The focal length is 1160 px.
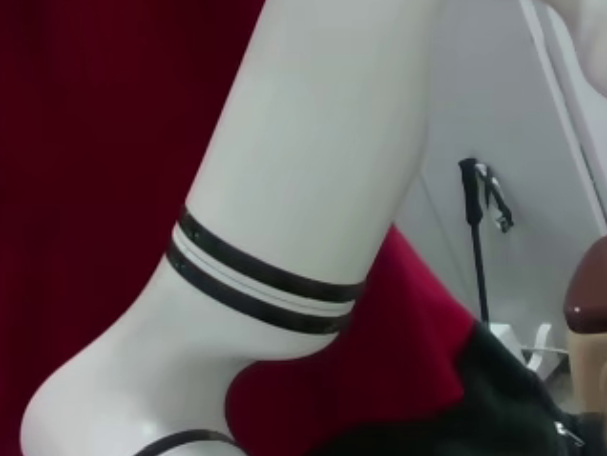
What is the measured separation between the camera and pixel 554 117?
2.106 meters

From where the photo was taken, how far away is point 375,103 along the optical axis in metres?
0.399

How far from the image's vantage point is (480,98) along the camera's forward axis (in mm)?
2175

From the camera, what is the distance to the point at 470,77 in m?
2.164

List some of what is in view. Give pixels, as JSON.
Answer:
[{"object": "maroon shirt", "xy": [44, 67]}]

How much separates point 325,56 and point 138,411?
0.168 m

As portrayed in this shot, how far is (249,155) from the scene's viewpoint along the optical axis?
417 mm

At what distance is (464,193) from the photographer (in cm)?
227.9

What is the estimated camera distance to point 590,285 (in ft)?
5.932

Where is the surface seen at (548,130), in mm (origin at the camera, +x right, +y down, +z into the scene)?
(449, -178, 2127)

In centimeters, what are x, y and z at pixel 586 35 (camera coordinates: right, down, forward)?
(8.7, -5.9, 35.9)

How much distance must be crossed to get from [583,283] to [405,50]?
149.7 cm

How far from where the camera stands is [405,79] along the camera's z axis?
1.305ft

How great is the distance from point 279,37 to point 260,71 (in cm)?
1.6

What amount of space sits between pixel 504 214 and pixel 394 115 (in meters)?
1.884
